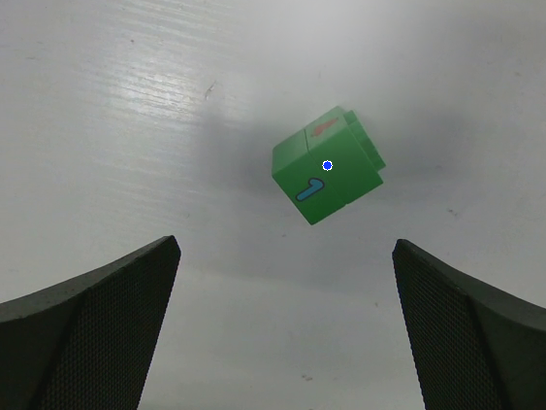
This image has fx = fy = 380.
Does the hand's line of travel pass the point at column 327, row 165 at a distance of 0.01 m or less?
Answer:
no
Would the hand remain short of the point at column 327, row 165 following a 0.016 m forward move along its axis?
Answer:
yes
